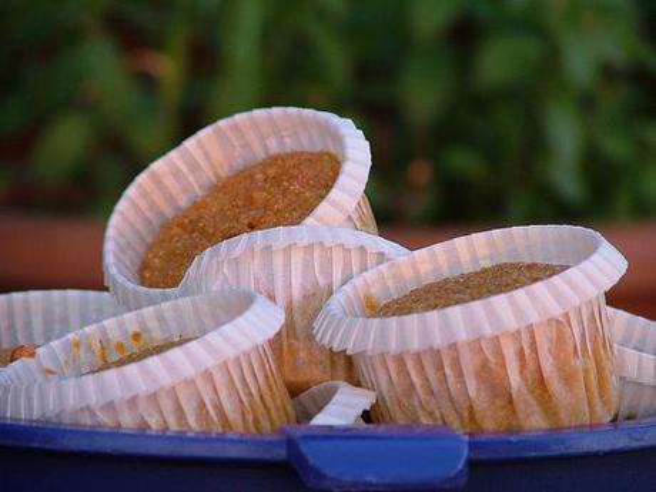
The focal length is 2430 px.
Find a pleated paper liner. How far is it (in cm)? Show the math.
Pixel: (488, 334)
Endpoints: (325, 345), (605, 325)
Apparent span = √((605 - 325)² + (345 - 325)²) = 281 px
True span ≈ 6.0 cm
Depth = focal length × true span / apparent span = 2430 × 6.0 / 281 = 51.9 cm
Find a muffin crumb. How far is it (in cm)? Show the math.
Pixel: (240, 210)
Endpoints: (140, 268), (337, 157)
Apparent span = √((337 - 140)² + (268 - 157)²) = 226 px
True span ≈ 5.7 cm
Depth = focal length × true span / apparent span = 2430 × 5.7 / 226 = 61.3 cm
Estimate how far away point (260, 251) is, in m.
0.549
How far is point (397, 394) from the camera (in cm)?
52.5
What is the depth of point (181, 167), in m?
0.634
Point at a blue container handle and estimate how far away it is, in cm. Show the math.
Pixel: (377, 457)
Endpoints: (287, 454), (467, 459)
Apparent span = √((467 - 287)² + (459 - 454)²) = 180 px
True span ≈ 3.5 cm
Depth = focal length × true span / apparent span = 2430 × 3.5 / 180 = 47.2 cm
